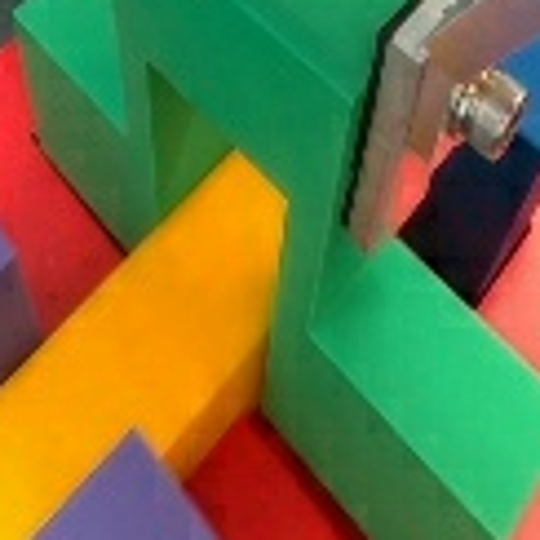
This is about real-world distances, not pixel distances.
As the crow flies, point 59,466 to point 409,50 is 10.4 centimeters.
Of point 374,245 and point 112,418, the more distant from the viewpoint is point 112,418.
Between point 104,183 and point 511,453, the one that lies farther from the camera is point 104,183.
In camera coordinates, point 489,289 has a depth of 21.8 centimeters.
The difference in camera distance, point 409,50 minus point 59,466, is -4.8 centimeters.
